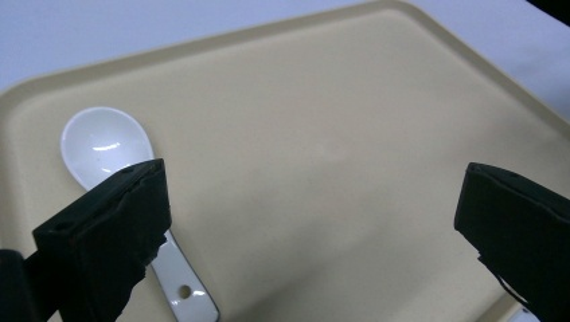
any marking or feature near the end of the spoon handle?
Yes, there's a small round hole near the end of the handle.

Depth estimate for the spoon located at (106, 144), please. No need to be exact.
168 mm

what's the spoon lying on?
It's on a plain beige tray with a raised rim.

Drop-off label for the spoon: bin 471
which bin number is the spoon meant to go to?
Bin 471

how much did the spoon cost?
Can't tell the spoon's price from a photo.

